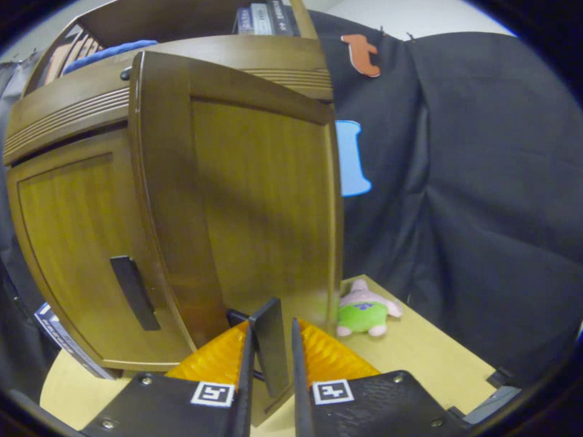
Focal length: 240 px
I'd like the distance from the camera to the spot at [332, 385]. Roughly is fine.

approximately 6 centimeters

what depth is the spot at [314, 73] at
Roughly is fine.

approximately 26 centimeters

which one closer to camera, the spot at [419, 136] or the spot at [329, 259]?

the spot at [329, 259]

